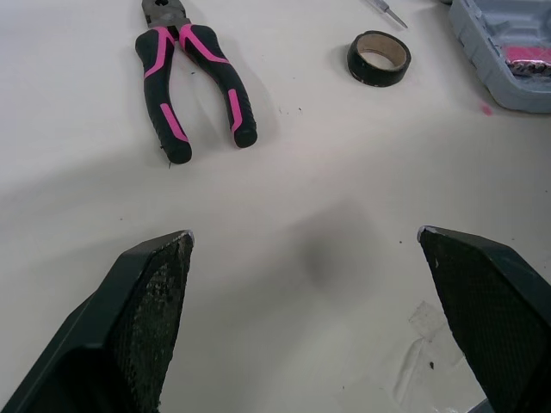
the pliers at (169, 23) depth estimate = 19 cm
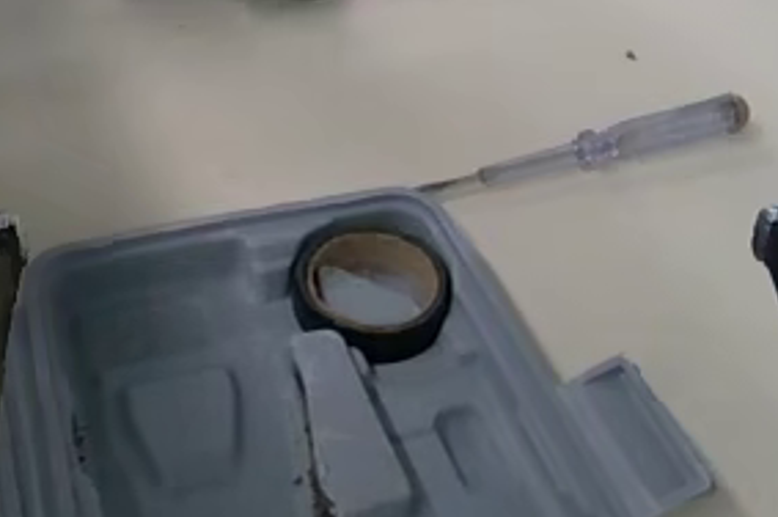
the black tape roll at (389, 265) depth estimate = 30 cm
